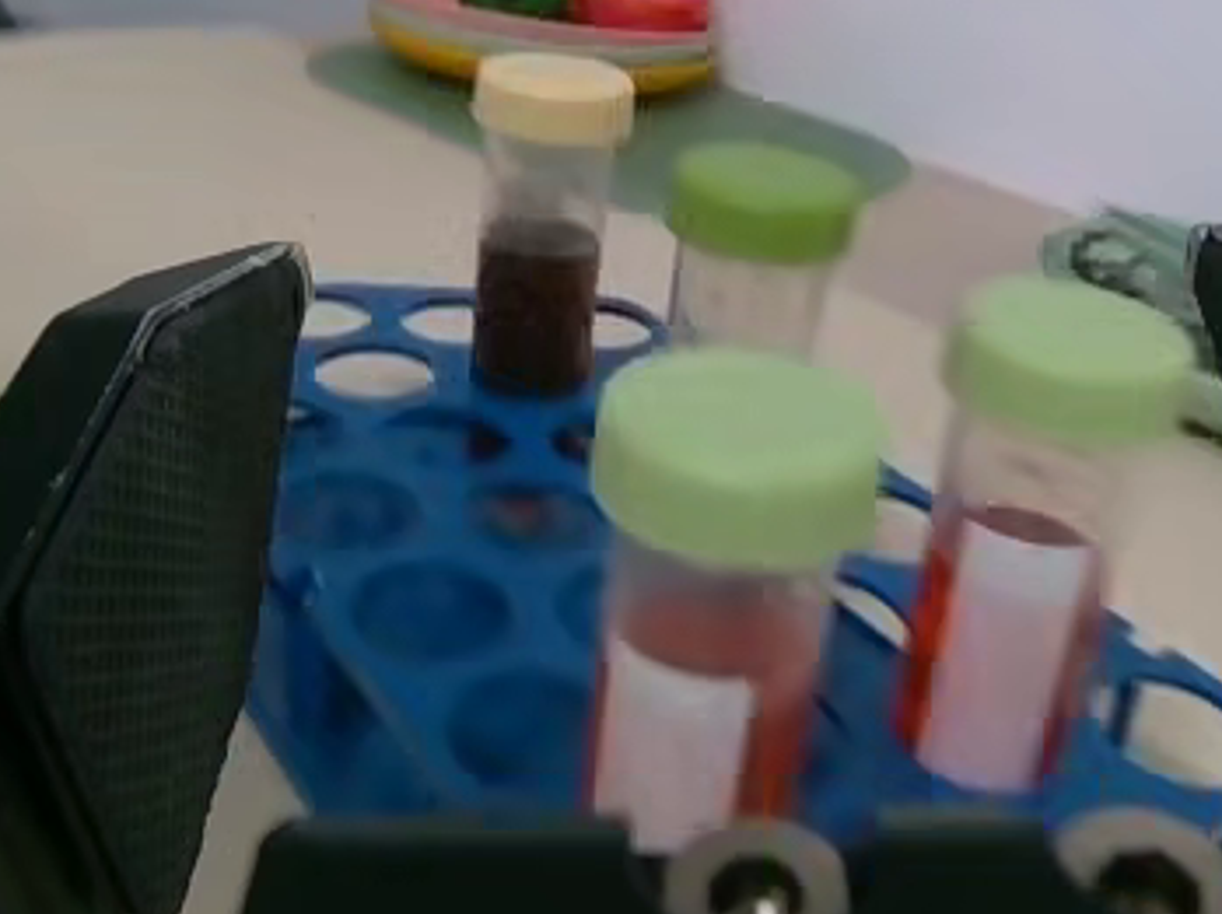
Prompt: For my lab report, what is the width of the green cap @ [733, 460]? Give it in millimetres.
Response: ~32 mm

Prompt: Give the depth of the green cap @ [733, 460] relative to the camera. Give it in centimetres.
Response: ~15.1 cm

